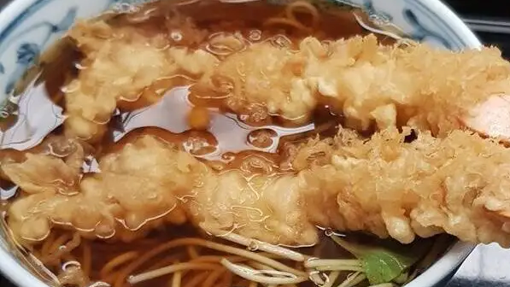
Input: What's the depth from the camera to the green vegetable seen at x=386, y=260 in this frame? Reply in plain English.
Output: Around 403mm.
